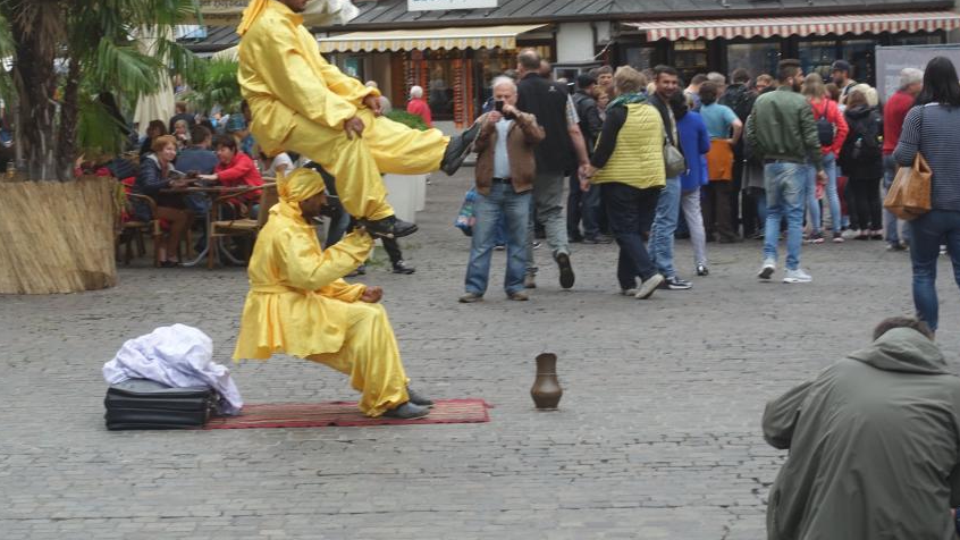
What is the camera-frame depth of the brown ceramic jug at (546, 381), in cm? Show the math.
Edges: (546, 352), (546, 410)
Actual size across the line of sight ≈ 30.7 cm
Apparent size = 410 - 352 = 58 px
Focal length ≈ 1700 px
Depth = focal length · actual size / apparent size = 1700 · 30.7 / 58 = 899.8 cm
